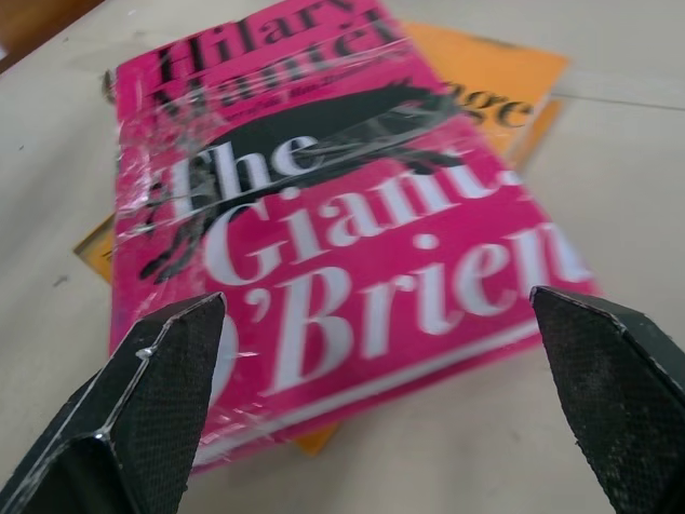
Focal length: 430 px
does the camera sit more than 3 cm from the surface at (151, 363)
yes

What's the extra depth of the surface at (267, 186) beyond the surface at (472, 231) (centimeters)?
around 2.7 cm

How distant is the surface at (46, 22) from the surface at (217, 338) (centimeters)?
around 45.4 cm

